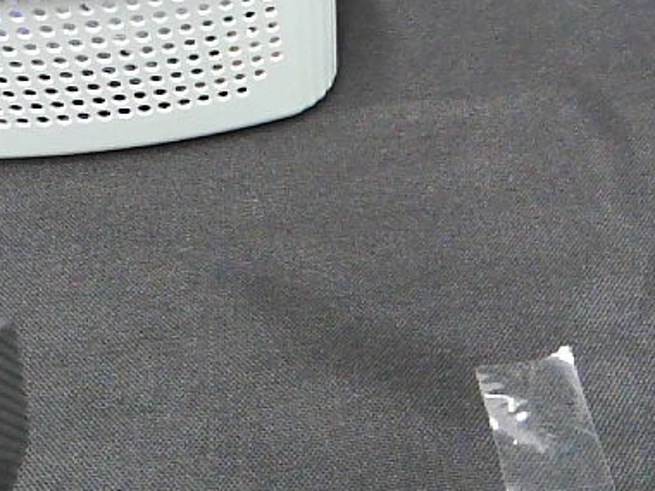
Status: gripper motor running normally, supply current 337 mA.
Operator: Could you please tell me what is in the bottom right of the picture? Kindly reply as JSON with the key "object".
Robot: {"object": "a strip of clear, shiny plastic or tape"}
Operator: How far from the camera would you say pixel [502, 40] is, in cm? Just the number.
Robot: 50.4
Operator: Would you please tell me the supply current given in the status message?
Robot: 337 mA
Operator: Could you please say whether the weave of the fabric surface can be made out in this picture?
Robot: Yes, the fine weave of the fabric is visible, although the image is a little grainy.
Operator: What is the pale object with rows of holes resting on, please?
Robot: A dark grey fabric surface
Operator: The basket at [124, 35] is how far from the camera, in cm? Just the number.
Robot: 39.4
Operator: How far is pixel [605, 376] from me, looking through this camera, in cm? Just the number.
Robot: 38.0
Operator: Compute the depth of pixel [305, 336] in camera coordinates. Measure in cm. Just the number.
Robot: 40.1
